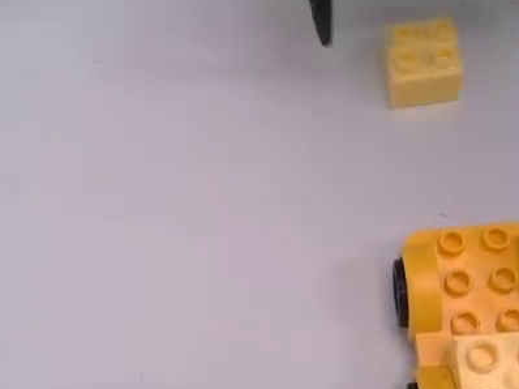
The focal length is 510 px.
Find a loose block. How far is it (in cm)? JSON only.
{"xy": [425, 64], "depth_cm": 23.5}
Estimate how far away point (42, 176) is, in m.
0.278
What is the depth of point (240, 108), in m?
0.269
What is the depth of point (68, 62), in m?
0.310
